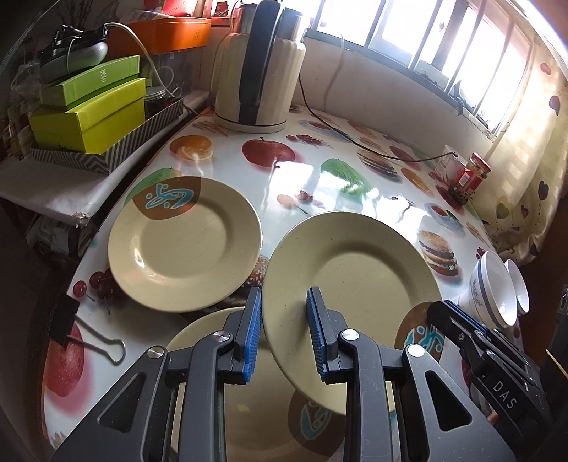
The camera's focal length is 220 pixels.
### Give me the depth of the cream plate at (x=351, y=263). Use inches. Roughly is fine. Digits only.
6

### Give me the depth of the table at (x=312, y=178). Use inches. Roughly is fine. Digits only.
12

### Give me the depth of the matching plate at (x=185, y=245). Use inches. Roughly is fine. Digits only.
7

